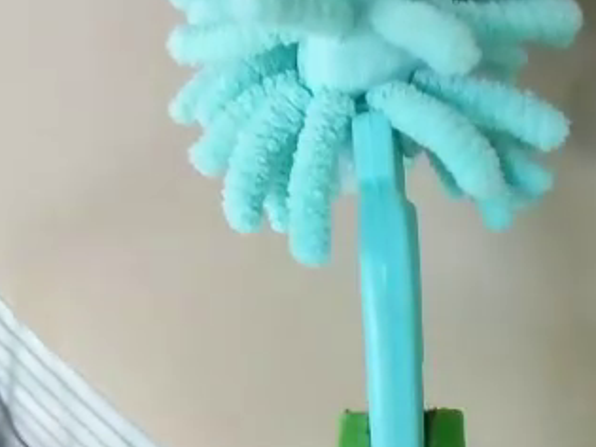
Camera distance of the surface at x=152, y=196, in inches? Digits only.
11.7

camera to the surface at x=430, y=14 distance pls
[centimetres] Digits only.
9.8

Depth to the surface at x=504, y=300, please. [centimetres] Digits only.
21.8

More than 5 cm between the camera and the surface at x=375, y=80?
yes

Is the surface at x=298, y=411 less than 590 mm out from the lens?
yes

